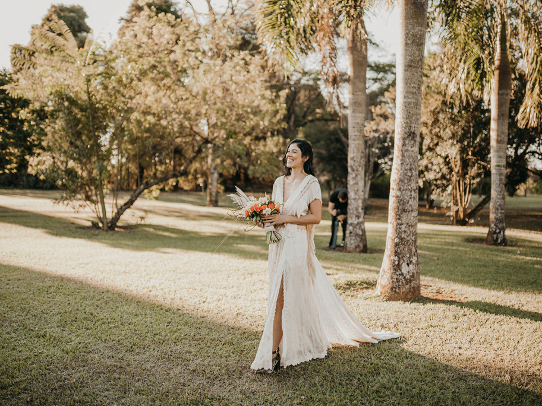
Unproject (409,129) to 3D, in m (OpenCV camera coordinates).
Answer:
(2.37, -1.26, 5.96)

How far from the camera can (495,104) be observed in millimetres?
11817

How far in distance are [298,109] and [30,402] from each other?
28.1 m

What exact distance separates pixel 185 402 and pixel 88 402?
0.84 m

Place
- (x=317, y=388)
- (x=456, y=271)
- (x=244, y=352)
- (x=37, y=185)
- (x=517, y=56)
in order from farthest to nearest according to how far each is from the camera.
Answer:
1. (x=37, y=185)
2. (x=517, y=56)
3. (x=456, y=271)
4. (x=244, y=352)
5. (x=317, y=388)

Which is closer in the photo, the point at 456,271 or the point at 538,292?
the point at 538,292

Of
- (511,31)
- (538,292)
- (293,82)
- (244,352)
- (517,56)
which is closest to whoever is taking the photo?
(244,352)

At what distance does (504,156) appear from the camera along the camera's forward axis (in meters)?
11.8

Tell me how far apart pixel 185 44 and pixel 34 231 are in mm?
9104

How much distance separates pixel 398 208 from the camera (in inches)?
236

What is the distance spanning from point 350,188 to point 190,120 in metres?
6.41

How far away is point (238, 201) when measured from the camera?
3.71 meters

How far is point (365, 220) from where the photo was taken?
21322 millimetres

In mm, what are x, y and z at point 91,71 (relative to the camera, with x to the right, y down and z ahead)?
(-5732, -4214, 11162)

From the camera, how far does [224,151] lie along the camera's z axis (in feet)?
46.5

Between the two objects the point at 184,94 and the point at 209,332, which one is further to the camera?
the point at 184,94

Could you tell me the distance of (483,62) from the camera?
9884 mm

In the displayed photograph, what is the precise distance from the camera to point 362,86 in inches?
390

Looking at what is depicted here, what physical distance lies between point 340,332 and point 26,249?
8.66 metres

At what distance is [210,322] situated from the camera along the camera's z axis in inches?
193

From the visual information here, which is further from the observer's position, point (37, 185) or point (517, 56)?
point (37, 185)

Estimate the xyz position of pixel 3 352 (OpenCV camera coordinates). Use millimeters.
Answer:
(-2905, 1628, 3785)

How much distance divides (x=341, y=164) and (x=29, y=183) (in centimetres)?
2712
